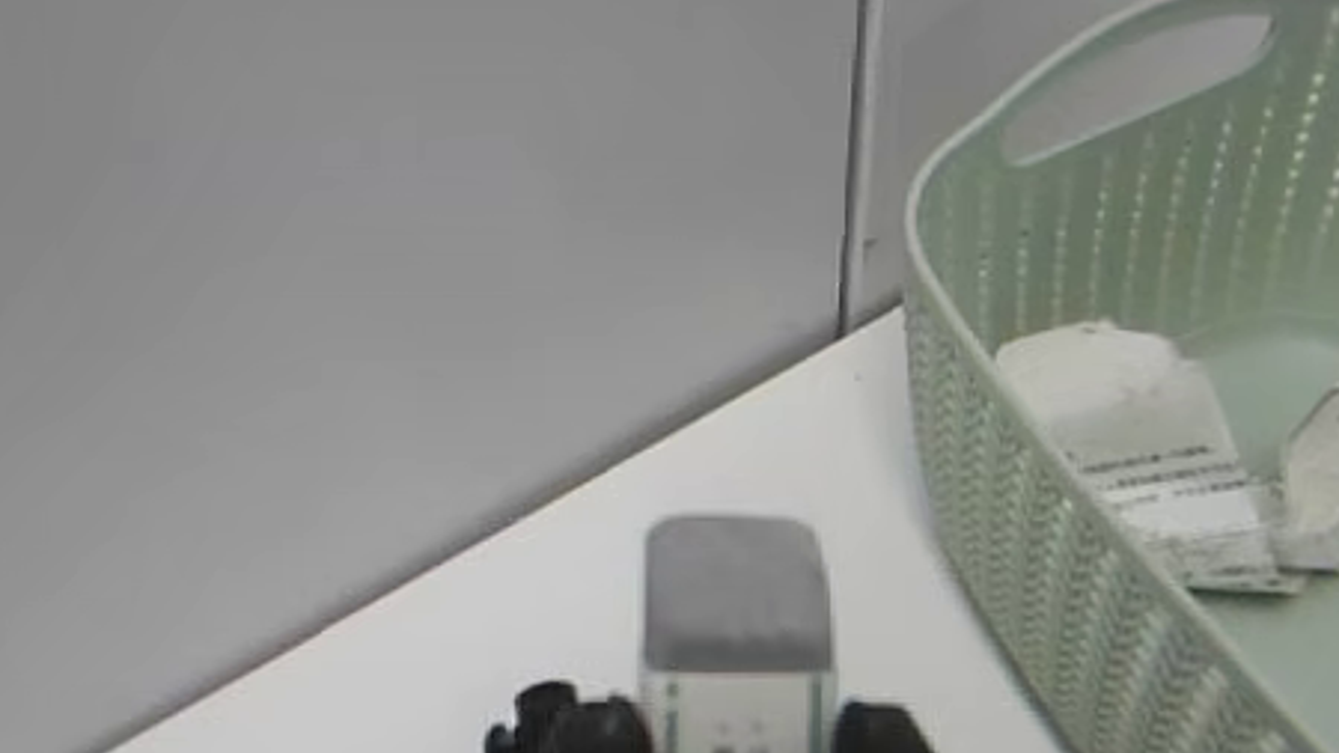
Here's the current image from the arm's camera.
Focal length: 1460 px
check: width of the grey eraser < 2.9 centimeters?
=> Yes.
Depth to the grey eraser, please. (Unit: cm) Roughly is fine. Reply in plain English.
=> It's about 12 centimeters away.
